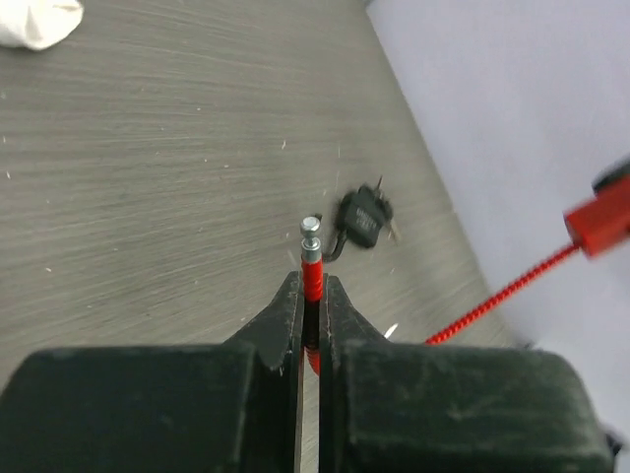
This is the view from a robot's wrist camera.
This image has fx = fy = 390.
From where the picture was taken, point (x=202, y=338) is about 30.4 centimetres away.
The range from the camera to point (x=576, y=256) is 60.4 centimetres.
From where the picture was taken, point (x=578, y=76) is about 55.6 centimetres away.
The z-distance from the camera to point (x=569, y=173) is 58.7 centimetres.
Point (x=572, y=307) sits 62.2 centimetres from the camera.
